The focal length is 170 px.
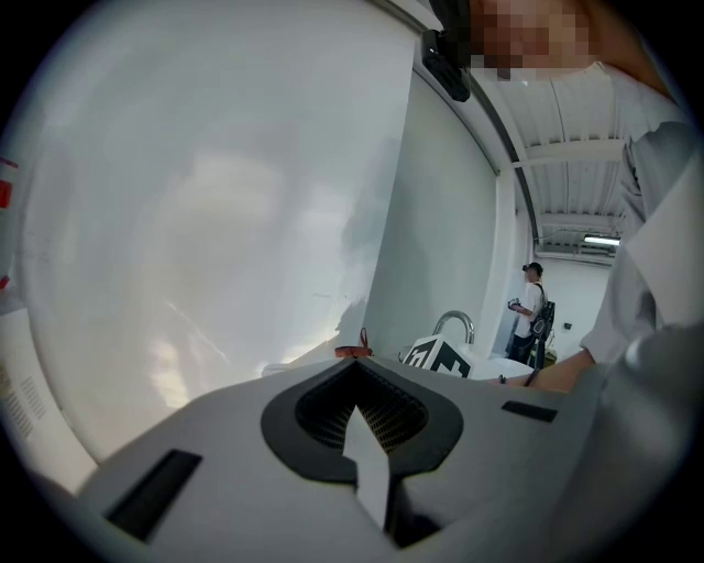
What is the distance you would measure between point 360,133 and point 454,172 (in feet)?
3.038

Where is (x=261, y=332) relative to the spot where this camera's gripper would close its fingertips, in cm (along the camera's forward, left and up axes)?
(21.1, 20.7, -6.1)

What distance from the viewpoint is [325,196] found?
1.155ft

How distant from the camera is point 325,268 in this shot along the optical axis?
37.4 centimetres

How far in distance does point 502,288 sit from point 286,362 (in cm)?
198.7

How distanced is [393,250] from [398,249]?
0.033m

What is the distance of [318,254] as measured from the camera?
36.3cm

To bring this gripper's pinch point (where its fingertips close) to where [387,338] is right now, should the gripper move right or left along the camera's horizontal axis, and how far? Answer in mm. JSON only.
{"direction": "right", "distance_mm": 146}

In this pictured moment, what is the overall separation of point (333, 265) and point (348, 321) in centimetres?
15.1

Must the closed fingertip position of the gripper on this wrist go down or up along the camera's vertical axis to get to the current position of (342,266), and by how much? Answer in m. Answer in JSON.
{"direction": "up", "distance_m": 0.084}

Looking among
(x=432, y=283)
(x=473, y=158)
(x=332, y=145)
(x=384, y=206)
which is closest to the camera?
(x=332, y=145)

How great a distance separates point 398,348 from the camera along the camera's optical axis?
0.773 meters

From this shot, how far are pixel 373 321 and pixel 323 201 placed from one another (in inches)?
19.27

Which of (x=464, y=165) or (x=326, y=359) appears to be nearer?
(x=326, y=359)

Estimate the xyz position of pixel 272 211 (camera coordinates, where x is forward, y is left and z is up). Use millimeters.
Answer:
(303, 165, 138)

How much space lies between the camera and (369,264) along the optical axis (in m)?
0.431

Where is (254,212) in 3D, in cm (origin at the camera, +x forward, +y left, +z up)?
(28.6, 19.5, 13.2)

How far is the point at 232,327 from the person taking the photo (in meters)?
0.291

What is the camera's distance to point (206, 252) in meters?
0.251

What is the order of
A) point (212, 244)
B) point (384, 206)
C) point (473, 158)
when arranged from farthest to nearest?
1. point (473, 158)
2. point (384, 206)
3. point (212, 244)

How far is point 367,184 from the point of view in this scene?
401 mm

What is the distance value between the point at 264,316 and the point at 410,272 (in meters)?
0.632

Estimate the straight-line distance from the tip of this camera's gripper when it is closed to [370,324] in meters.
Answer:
0.564

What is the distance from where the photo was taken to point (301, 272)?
349 millimetres

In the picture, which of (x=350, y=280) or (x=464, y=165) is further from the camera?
(x=464, y=165)

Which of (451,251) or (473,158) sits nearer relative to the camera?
(451,251)

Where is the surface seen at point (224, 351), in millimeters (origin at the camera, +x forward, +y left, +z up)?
(286, 275, -154)
